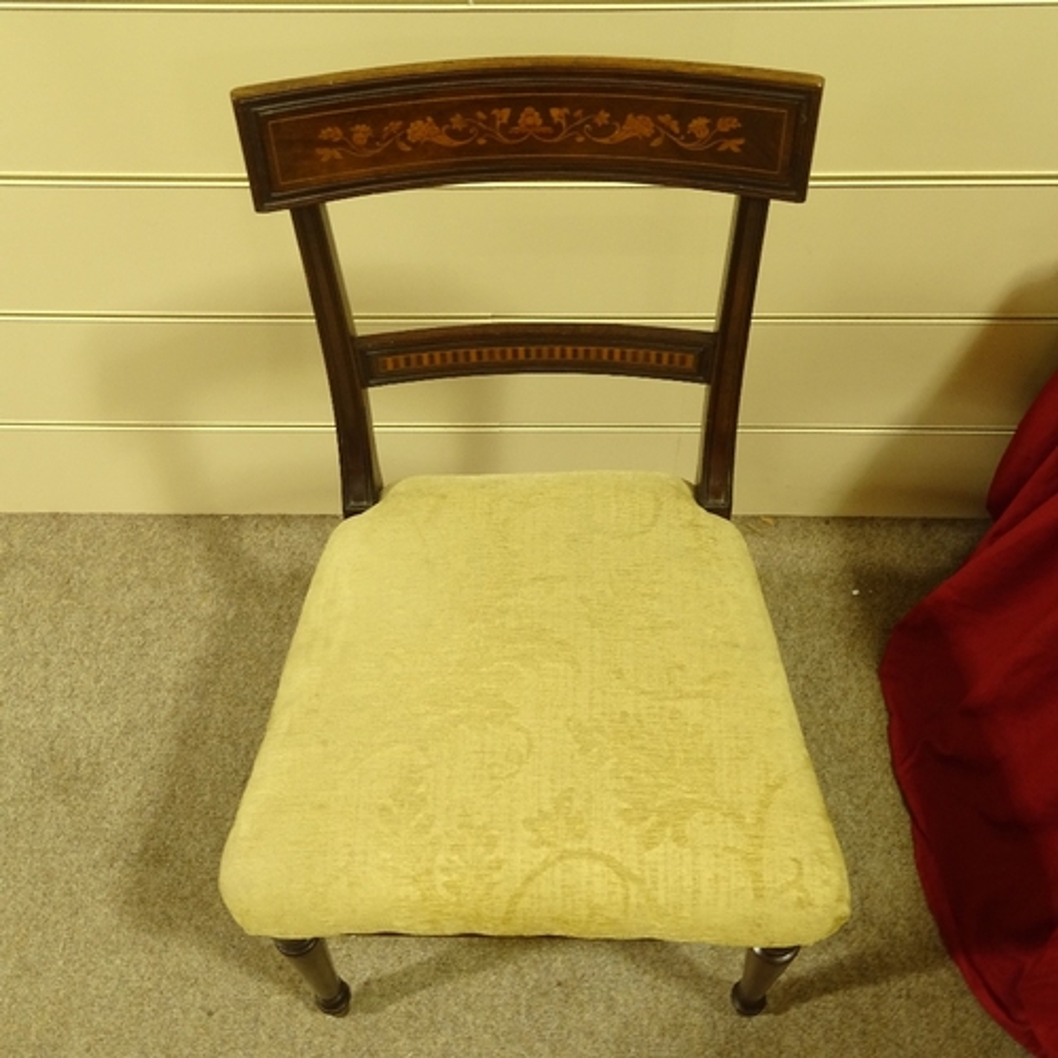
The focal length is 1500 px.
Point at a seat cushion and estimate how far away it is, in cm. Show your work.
Pixel: (534, 731)
Endpoints: (271, 722), (800, 739)
Size in the image = sqrt((800 - 271)^2 + (739 - 722)^2) = 529 px
Actual size ≈ 42.1 cm
Depth = focal length * actual size / size in the image = 1500 * 42.1 / 529 = 119.4 cm
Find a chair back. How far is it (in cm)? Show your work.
Pixel: (530, 147)
Endpoints: (263, 210), (805, 193)
Size in the image = sqrt((805 - 263)^2 + (210 - 193)^2) = 542 px
Actual size ≈ 41.9 cm
Depth = focal length * actual size / size in the image = 1500 * 41.9 / 542 = 116.0 cm
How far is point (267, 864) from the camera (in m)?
1.148
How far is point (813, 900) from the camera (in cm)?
112.7
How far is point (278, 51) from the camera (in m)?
1.386
